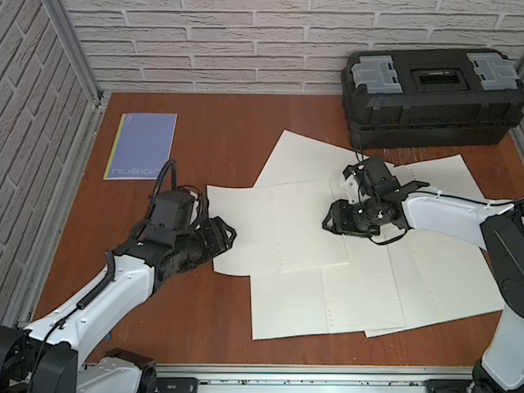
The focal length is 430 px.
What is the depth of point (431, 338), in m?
0.837
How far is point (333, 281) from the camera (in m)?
0.894
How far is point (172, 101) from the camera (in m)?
1.234
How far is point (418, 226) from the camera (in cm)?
68.7
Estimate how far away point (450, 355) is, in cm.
81.2
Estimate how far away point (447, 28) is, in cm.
110.8
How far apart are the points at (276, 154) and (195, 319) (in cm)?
43.4
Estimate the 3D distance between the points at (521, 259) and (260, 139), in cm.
73.8
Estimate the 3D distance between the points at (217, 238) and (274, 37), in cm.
57.6
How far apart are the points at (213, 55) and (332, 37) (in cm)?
32.3
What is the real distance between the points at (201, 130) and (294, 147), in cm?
25.4
